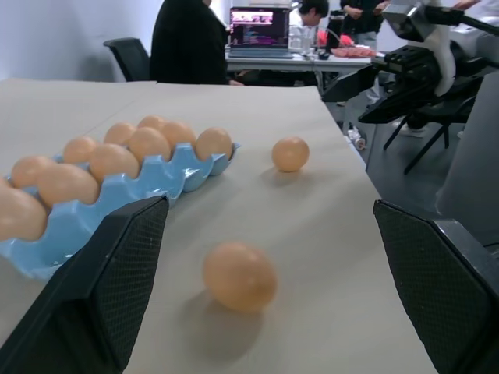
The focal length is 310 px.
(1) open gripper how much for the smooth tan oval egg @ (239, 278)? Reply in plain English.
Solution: I'd say 4.6 centimetres.
